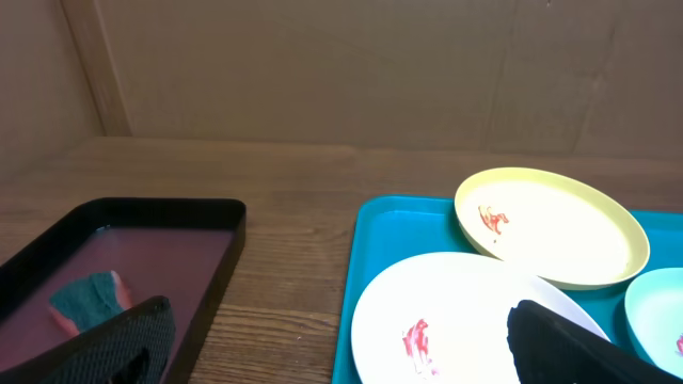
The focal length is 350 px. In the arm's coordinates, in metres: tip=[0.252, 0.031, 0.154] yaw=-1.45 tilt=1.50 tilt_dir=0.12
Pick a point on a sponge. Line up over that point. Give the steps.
Sponge: pixel (79, 302)
Going straight down, the gripper lands: below the picture
Gap right in the picture: about -0.204 m
Gap up in the picture: about 0.123 m
Picture right, in the arm's axes = (cos(yaw), sin(yaw)) = (cos(-1.45), sin(-1.45)) = (0.121, -0.993)
Picture up, in the arm's axes = (-sin(yaw), cos(yaw)) = (0.993, 0.121)
Move = gap right * picture right + gap up * picture up = -0.204 * (0.121, -0.993) + 0.123 * (0.993, 0.121) = (0.097, 0.217) m
Goal = tip + move = (0.252, 0.031) + (0.097, 0.217) = (0.349, 0.248) m
Length of the move = sqrt(0.097^2 + 0.217^2) = 0.238 m
Lined up before moving (within 0.02 m)? 0.238 >= 0.02, so no
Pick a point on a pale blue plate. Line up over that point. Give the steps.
Pale blue plate: pixel (656, 309)
Going straight down, the gripper lands: below the picture
Gap right in the picture: about 0.267 m
Gap up in the picture: about 0.135 m
Picture right, in the arm's axes = (cos(yaw), sin(yaw)) = (cos(-1.45), sin(-1.45)) = (0.121, -0.993)
Picture up, in the arm's axes = (-sin(yaw), cos(yaw)) = (0.993, 0.121)
Move = gap right * picture right + gap up * picture up = 0.267 * (0.121, -0.993) + 0.135 * (0.993, 0.121) = (0.166, -0.249) m
Goal = tip + move = (0.252, 0.031) + (0.166, -0.249) = (0.418, -0.218) m
Length of the move = sqrt(0.166^2 + (-0.249)^2) = 0.299 m
Lined up before moving (within 0.02 m)? 0.299 >= 0.02, so no
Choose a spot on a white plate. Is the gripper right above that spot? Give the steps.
White plate: pixel (459, 299)
Going straight down, the gripper lands: below the picture
Gap right in the picture: about 0.107 m
Gap up in the picture: about 0.153 m
Picture right, in the arm's axes = (cos(yaw), sin(yaw)) = (cos(-1.45), sin(-1.45)) = (0.121, -0.993)
Picture up, in the arm's axes = (-sin(yaw), cos(yaw)) = (0.993, 0.121)
Move = gap right * picture right + gap up * picture up = 0.107 * (0.121, -0.993) + 0.153 * (0.993, 0.121) = (0.165, -0.088) m
Goal = tip + move = (0.252, 0.031) + (0.165, -0.088) = (0.417, -0.057) m
Length of the move = sqrt(0.165^2 + (-0.088)^2) = 0.187 m
Lined up (within 0.02 m)? 0.187 >= 0.02, so no
